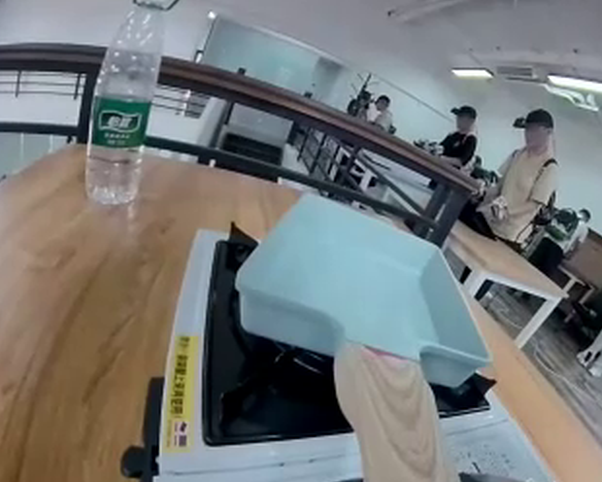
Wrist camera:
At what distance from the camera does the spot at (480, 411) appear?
16.7 cm.
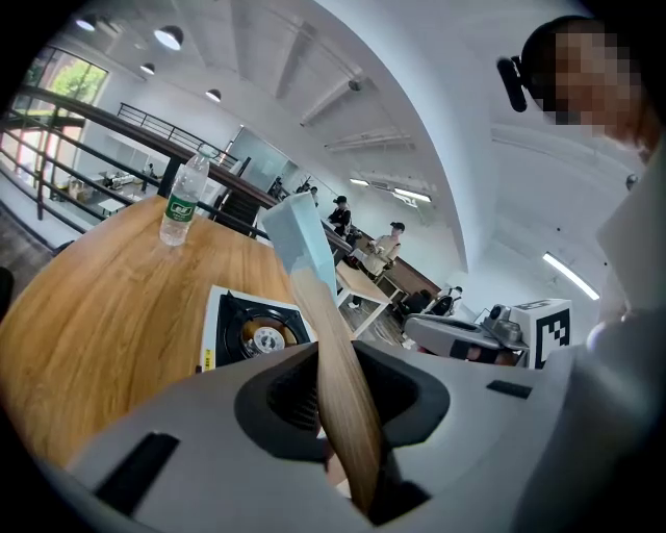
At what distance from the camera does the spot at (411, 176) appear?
369.4 cm.
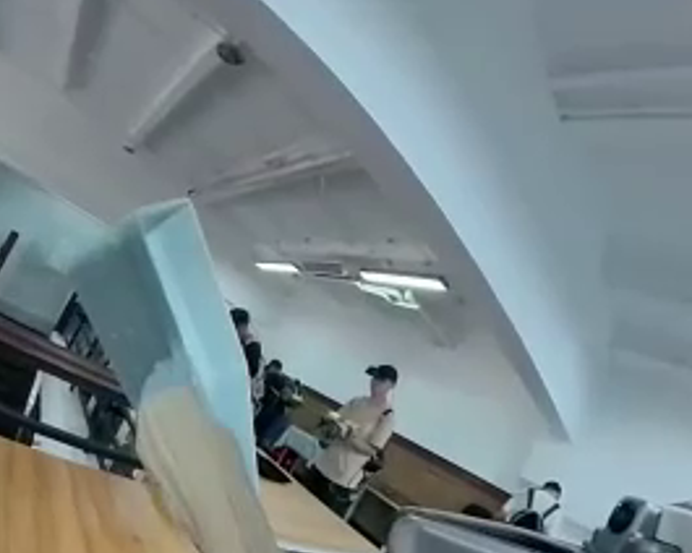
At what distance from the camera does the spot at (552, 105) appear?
232.3 cm.
